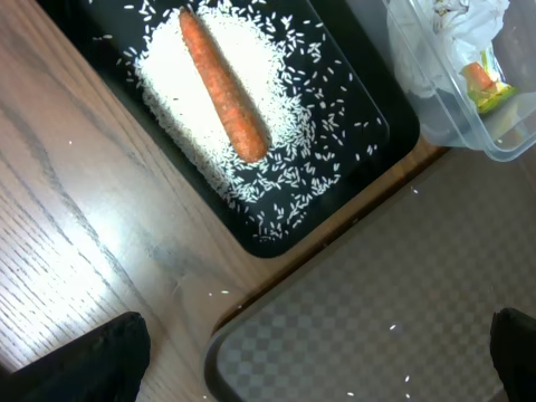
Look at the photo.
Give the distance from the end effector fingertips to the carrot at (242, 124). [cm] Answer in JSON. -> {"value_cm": 22.6}
